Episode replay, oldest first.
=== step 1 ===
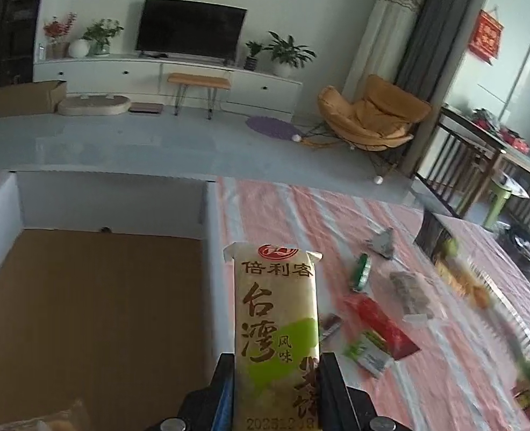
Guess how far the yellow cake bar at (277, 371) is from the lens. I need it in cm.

11 cm

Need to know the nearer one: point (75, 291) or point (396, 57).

Point (75, 291)

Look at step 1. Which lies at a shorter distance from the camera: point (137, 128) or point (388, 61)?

Point (137, 128)

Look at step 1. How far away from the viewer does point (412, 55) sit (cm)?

239 cm

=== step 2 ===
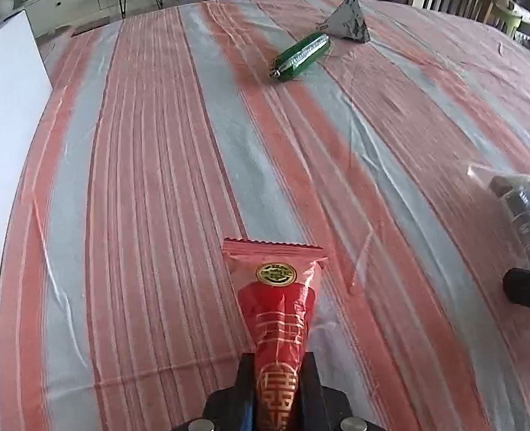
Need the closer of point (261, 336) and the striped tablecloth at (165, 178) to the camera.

Point (261, 336)

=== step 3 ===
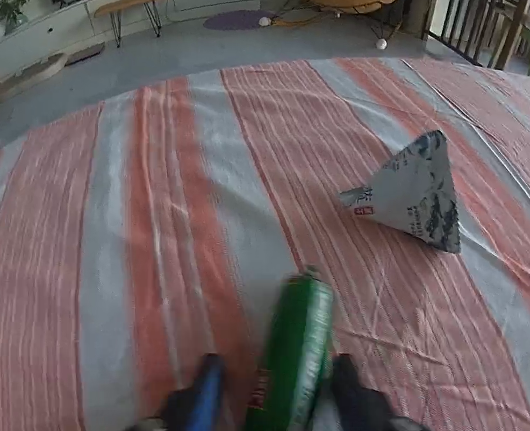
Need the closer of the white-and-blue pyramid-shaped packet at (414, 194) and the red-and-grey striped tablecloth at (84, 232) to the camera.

The white-and-blue pyramid-shaped packet

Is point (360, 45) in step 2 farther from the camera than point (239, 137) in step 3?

Yep

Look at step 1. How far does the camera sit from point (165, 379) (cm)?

29 cm

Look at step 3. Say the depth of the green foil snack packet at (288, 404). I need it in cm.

9 cm

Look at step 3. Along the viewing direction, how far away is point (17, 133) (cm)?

134 cm

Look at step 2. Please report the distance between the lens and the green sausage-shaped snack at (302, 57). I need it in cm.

25 cm

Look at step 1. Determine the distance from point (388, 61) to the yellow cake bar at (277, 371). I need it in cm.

297 cm

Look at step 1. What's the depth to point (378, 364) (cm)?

36 cm

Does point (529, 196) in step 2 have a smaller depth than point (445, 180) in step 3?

Nope

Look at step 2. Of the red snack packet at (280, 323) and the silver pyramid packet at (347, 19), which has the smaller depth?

The red snack packet

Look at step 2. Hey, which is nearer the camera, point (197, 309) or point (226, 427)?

Point (226, 427)

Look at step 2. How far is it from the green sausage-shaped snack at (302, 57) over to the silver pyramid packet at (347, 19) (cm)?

12 cm

